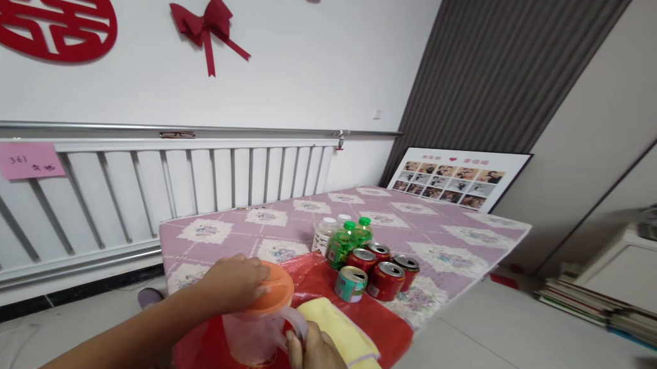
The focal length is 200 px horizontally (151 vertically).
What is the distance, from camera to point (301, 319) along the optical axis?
0.908 feet

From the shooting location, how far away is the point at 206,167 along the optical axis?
794 millimetres

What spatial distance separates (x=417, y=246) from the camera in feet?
2.944

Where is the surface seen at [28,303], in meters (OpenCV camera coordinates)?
(-1.567, 0.865, 0.572)

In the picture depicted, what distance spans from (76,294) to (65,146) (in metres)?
0.916

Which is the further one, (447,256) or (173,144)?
(447,256)

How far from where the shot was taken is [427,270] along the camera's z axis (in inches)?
29.56

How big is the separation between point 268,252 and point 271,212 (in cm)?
35.7

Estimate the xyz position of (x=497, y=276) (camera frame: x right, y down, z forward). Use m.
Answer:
(0.958, 0.748, 1.615)

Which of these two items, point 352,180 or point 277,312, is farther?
point 352,180

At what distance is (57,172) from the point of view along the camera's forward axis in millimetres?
396

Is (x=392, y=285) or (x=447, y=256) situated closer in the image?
(x=392, y=285)

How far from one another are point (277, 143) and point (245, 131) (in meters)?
0.183

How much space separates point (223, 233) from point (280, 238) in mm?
234

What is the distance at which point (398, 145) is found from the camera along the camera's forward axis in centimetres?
191.8

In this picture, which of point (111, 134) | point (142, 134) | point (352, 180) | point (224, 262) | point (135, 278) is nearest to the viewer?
point (224, 262)

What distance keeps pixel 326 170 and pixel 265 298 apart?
1183 millimetres

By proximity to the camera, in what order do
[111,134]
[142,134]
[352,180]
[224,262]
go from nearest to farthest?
[224,262], [111,134], [142,134], [352,180]

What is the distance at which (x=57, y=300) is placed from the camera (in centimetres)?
53.8

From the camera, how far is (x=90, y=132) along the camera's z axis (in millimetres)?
439

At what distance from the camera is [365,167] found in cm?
181.0

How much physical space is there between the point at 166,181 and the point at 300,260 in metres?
0.693

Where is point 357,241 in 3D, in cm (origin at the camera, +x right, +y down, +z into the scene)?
(7.4, 22.2, 64.5)
